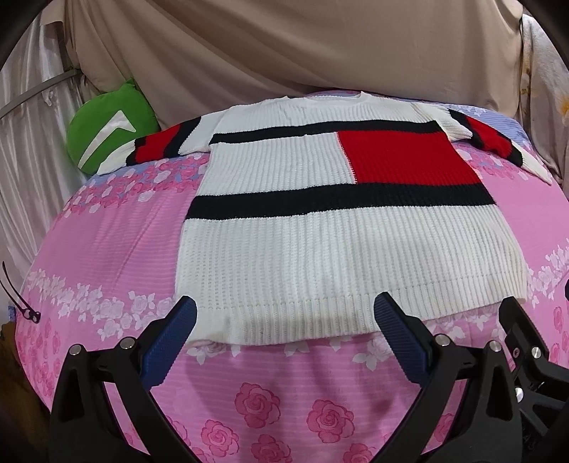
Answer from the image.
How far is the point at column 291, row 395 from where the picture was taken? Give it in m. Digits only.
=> 0.134
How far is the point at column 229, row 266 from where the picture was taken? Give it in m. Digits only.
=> 0.210
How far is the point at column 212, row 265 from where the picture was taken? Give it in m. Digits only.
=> 0.214
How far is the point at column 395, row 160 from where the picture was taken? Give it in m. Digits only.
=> 0.273
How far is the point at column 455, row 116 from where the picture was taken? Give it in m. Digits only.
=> 0.341
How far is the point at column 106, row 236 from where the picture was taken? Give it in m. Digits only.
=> 0.252
